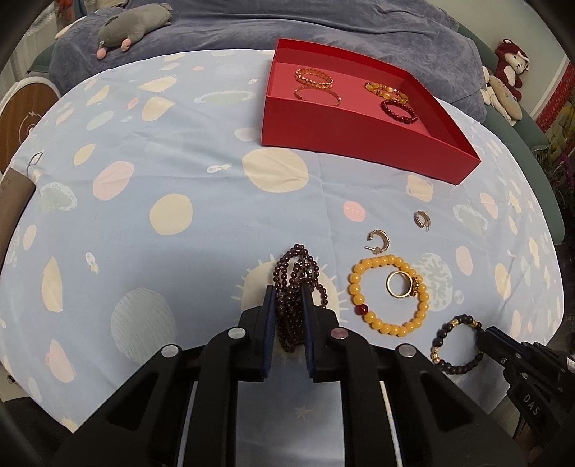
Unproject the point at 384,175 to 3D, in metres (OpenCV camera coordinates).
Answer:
(0.091, -0.055, 0.191)

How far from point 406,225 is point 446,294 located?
0.233ft

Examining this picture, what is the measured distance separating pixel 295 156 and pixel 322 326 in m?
0.143

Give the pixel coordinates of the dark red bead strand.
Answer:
(295,277)

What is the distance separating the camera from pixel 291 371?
11.1cm

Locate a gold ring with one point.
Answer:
(400, 285)

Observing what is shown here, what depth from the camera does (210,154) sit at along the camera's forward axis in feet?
0.563

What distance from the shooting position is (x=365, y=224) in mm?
164

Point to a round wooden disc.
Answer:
(21, 118)

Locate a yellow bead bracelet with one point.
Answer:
(359,287)

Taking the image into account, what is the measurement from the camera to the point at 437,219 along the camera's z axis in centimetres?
18.1

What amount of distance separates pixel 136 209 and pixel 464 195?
0.346 metres

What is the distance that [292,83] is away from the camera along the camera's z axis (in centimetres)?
25.3

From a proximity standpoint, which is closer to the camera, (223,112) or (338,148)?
(338,148)

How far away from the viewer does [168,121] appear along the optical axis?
185 mm

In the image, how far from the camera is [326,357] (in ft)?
0.230

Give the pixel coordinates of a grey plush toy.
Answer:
(133, 24)

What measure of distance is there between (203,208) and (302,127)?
0.328 feet

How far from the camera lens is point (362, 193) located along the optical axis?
177 millimetres

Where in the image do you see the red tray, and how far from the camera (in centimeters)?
[359, 134], 16.7 centimeters

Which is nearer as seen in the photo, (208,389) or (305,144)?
(208,389)

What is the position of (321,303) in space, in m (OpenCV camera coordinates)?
(0.021, 0.043, 0.132)

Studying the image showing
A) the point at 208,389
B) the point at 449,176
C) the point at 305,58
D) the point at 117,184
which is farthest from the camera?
the point at 305,58
